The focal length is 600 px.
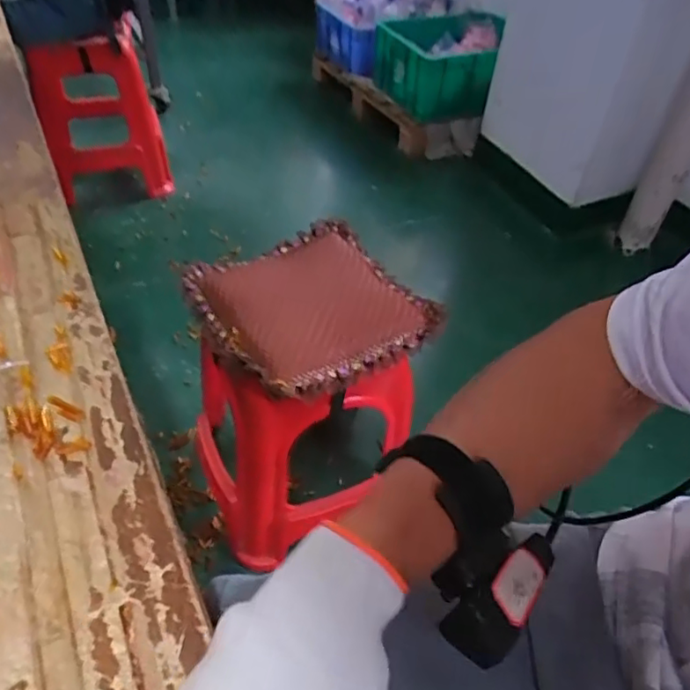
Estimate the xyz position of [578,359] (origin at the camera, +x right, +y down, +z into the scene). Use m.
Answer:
(0.134, 0.008, 0.343)

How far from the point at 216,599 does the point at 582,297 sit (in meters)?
2.229

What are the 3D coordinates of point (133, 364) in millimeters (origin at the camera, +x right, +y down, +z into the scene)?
(-545, 51, 1543)

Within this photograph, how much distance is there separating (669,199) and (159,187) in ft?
6.227

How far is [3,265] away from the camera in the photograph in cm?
58.3

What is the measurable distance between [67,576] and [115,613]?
43 mm

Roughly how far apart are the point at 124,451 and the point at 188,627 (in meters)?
0.140

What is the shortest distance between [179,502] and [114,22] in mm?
1298

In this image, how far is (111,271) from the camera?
71.52 inches

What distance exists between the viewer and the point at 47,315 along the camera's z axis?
0.536 meters

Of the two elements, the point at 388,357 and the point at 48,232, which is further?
the point at 388,357

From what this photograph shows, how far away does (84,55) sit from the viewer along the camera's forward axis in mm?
1684

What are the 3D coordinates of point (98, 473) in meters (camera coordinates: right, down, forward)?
(-0.175, 0.091, 0.425)

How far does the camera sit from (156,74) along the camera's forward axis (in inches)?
98.42

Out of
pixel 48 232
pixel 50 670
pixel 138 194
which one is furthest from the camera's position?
pixel 138 194

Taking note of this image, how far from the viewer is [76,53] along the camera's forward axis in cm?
168.3

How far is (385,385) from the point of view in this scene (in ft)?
3.205

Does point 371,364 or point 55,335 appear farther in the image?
point 371,364

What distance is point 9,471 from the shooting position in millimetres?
421

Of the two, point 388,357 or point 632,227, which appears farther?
point 632,227

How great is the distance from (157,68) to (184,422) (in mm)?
1718

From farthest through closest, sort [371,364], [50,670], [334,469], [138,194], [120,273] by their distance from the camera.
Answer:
[138,194] > [120,273] > [334,469] > [371,364] > [50,670]

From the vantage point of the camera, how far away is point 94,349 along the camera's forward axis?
1.683ft
